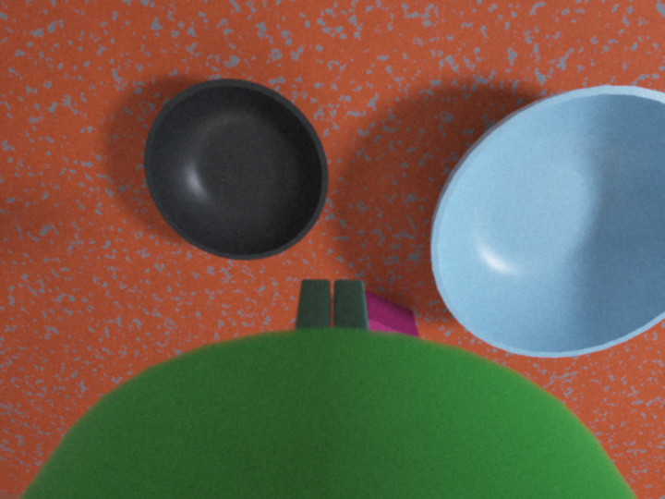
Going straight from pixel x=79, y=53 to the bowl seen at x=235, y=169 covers 3.5 inches.
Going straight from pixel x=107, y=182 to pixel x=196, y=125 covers 2.5 inches.
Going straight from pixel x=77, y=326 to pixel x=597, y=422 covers 13.6 inches.
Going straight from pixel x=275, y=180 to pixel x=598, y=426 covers 10.7 inches.
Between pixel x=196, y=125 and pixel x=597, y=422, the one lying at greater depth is pixel x=597, y=422.
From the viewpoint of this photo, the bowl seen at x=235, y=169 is 8.9 inches away.
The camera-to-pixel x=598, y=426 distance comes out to 11.7 inches.
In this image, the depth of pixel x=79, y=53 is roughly 8.2 inches.
